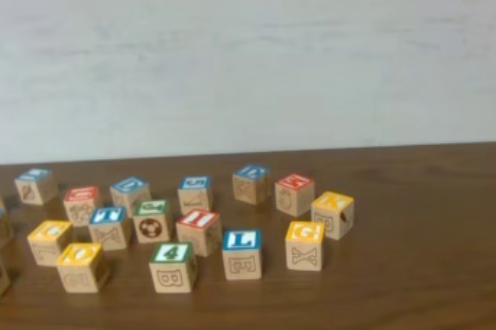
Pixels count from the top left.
[request] What is the camera-frame offset (left/right, up/down, forward/back) of the cube @ x=172, y=262 relative to the yellow block @ x=304, y=232?
[reply] Left 10.6 centimetres; down 2.4 centimetres; back 2.3 centimetres.
[request] Left or right: which way does the pale block @ x=51, y=238 travel to reach the cube @ x=172, y=262 in this shot?
[reply] Right.
[request] In the robot's view, is the cube @ x=172, y=262 narrower than 7 centimetres? (yes/no)
[reply] Yes.
